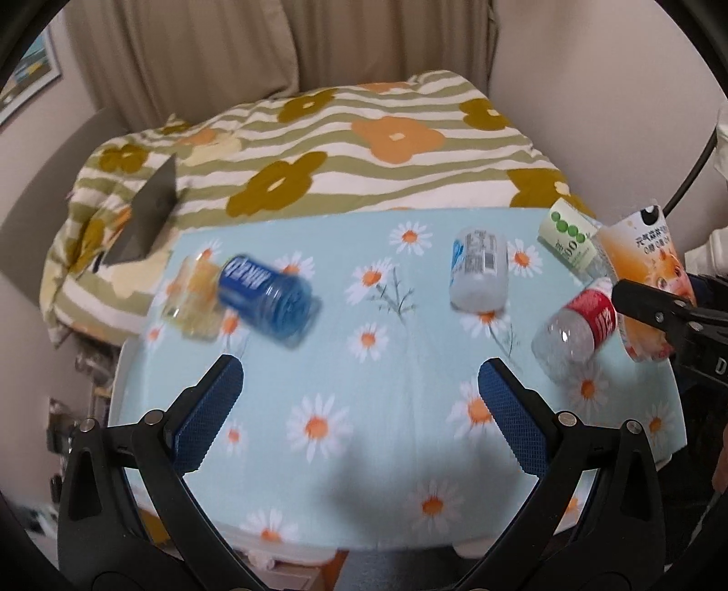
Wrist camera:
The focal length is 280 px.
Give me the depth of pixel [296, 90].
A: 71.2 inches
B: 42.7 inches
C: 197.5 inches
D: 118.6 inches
B

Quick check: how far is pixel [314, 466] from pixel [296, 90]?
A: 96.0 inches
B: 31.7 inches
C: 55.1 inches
C

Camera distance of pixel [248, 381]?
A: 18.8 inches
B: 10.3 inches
B

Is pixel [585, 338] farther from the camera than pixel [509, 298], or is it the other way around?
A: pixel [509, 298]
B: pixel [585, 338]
A

